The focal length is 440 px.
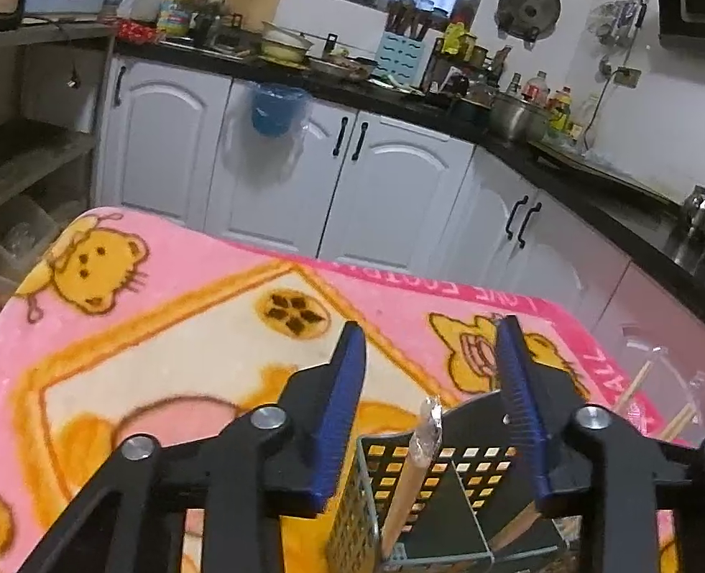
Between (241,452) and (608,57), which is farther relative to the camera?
(608,57)

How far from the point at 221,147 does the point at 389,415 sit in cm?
114.4

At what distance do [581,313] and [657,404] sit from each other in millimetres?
270

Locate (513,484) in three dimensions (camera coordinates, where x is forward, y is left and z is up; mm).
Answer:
(254, -98, -131)

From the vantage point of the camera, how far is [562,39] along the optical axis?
1.644 metres

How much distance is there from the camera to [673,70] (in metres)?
1.113

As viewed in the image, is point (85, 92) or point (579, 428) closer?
point (579, 428)

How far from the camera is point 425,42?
166.5 cm

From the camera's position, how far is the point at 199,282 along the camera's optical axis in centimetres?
51.0

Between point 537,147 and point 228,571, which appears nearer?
point 228,571

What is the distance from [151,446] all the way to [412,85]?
6.206 feet

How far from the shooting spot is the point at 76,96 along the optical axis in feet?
3.737

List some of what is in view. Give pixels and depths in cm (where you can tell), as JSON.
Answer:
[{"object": "pink bear blanket", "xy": [152, 348], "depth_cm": 39.6}, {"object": "dark perforated utensil holder", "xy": [412, 535]}]

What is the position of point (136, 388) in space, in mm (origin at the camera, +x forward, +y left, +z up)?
(349, 190, -92)

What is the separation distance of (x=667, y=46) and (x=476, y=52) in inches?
31.71

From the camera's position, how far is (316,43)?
1.618 meters

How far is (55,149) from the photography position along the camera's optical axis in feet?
3.441

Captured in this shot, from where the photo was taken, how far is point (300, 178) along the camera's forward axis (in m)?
1.386
